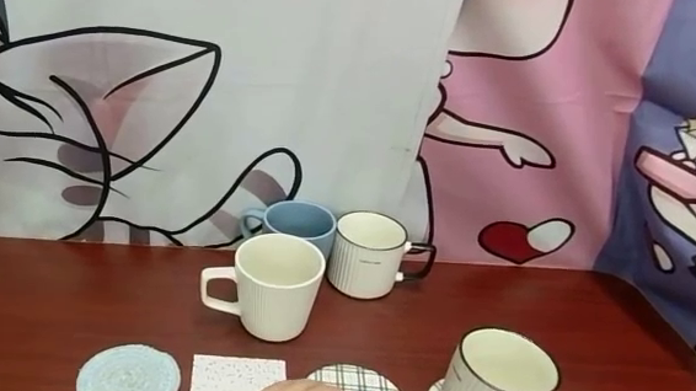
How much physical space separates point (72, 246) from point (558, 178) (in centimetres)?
66.1

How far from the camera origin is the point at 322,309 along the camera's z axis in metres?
0.74

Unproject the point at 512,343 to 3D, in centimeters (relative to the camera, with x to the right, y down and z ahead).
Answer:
(14.4, 15.0, 59.0)

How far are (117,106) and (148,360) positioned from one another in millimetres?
327

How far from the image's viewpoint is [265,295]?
633mm

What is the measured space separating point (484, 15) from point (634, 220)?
35.3 centimetres

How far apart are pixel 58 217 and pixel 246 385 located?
0.36 meters

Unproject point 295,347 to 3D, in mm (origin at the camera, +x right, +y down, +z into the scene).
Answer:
(-61, 194, 671)

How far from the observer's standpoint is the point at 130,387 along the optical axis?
0.57m

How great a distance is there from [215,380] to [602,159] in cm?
54.2

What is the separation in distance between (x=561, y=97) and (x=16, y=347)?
0.71m

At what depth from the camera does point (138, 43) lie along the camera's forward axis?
1.991 ft

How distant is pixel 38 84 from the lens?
60.4 centimetres

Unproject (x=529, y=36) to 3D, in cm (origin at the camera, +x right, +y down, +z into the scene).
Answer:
(18.9, -19.2, 68.7)

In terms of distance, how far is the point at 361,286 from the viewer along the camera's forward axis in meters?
0.75

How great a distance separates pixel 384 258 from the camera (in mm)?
734

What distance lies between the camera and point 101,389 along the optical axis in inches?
21.86

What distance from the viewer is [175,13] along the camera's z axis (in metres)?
0.59
